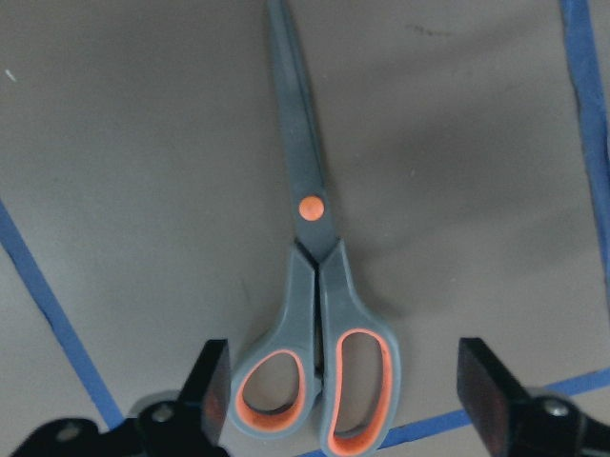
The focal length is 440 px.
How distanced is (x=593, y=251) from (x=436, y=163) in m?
0.080

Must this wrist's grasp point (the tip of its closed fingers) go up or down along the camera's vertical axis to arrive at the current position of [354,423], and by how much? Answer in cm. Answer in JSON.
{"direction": "down", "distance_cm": 3.6}

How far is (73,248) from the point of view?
193mm

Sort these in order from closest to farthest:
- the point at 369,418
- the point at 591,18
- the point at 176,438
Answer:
the point at 176,438 → the point at 591,18 → the point at 369,418

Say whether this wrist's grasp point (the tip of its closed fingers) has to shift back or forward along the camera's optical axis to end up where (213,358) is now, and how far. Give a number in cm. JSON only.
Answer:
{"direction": "back", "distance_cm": 2.3}

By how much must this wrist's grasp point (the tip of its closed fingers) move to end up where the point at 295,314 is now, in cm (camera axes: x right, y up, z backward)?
(-1.8, 2.1, -3.1)

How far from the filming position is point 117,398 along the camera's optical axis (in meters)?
0.212

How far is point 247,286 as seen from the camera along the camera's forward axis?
197mm

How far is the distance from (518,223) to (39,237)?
0.207 metres

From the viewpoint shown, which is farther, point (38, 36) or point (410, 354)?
point (410, 354)

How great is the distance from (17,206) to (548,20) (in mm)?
229

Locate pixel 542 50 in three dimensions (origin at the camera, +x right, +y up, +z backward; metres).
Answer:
(0.091, 0.068, -0.170)

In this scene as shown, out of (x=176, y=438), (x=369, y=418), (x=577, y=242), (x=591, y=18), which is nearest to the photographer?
(x=176, y=438)

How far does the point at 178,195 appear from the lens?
0.613 ft

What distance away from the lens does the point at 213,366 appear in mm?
133

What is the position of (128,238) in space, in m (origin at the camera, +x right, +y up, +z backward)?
(-0.079, -0.005, -0.192)

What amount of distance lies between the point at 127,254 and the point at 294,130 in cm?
9.1

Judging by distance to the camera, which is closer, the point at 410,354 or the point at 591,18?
the point at 591,18

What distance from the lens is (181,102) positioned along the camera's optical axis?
17.7cm

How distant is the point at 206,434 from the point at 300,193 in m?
0.100

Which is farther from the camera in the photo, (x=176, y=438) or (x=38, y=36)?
(x=38, y=36)

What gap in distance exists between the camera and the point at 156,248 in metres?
0.193

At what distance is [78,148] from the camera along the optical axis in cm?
18.2

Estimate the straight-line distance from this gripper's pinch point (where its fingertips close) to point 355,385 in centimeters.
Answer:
5.0

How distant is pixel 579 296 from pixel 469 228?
6.0cm

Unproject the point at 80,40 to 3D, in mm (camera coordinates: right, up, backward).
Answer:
(-90, 73, -172)

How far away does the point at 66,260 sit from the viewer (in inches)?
7.67
